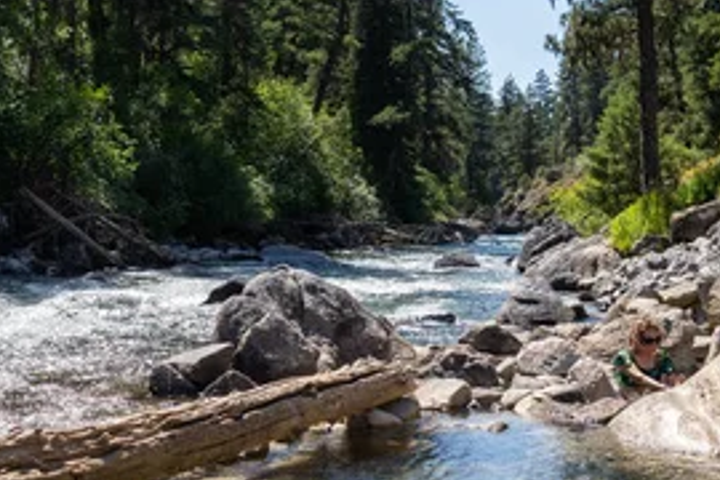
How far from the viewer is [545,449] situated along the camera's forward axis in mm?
9237

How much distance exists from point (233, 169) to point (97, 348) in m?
21.6

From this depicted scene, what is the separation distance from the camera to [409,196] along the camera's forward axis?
53.4m

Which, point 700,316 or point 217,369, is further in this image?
point 700,316

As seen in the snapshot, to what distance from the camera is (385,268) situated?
29.9m

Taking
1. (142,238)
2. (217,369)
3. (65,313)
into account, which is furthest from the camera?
(142,238)

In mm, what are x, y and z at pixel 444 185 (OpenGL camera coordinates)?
(5794, 3756, -66448)

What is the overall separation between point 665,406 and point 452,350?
4.05m

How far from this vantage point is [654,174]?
2256 centimetres

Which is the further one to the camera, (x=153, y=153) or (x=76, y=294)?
(x=153, y=153)

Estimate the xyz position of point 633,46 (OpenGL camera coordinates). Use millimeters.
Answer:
(6777, 4793, -23687)

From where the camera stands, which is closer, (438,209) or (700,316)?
(700,316)

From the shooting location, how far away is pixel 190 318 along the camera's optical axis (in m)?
16.6

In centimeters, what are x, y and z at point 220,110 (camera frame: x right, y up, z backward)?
(-559, 523, -3973)

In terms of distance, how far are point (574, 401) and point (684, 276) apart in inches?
260

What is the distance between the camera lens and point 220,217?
33869 millimetres

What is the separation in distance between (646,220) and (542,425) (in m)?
12.8

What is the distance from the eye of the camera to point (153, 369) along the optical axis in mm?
11464

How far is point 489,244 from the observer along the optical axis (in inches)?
2003

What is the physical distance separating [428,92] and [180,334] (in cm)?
4203

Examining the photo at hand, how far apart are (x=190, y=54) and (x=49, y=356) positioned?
29528 mm

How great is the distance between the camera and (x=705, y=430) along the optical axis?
29.1ft

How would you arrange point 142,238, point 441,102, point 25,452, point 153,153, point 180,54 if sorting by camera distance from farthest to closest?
point 441,102 > point 180,54 > point 153,153 > point 142,238 > point 25,452
